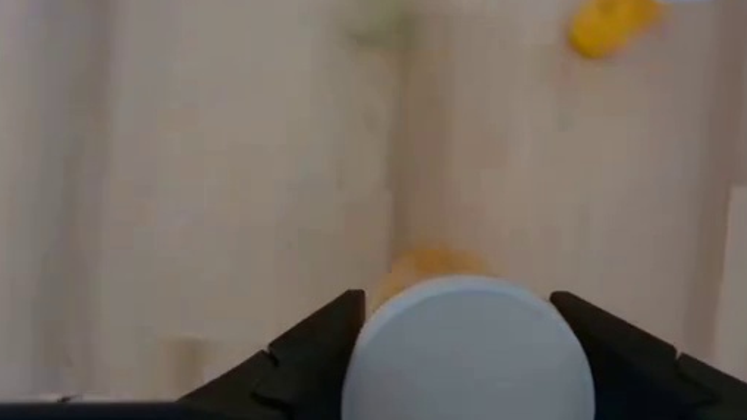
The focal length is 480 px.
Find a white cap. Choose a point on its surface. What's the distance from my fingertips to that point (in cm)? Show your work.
Where the fingertips would meet: pixel (463, 319), depth ≈ 11.0 cm
White cap: pixel (468, 413), depth ≈ 7.3 cm
Ahead = object depth - fingertip depth = 7.3 - 11.0 = -3.7 cm
Right of the fingertips ≈ -0.2 cm
Down from the fingertips ≈ 0.8 cm
Straight-line distance = √(ahead² + right² + down²) = √((-3.7)² + (-0.2)² + 0.8²) = 3.8 cm
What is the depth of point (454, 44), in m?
0.189
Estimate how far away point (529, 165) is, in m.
0.194
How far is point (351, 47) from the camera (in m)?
0.187
